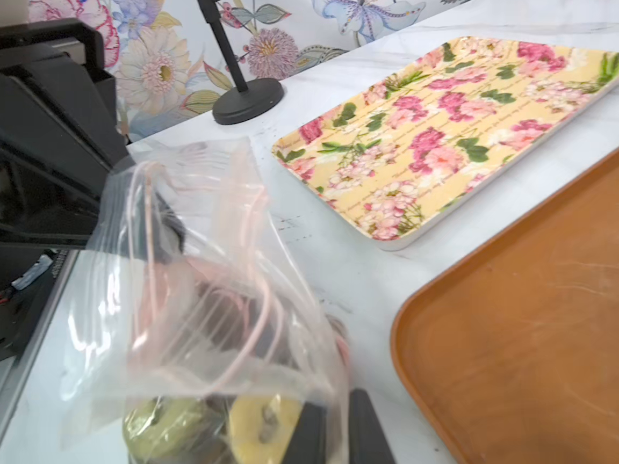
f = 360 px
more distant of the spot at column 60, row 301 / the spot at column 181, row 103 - the spot at column 181, row 103
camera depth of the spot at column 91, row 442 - 22.9 centimeters
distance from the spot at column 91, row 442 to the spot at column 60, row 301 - 15.5 centimeters
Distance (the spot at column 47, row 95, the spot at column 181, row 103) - 53.7 centimeters
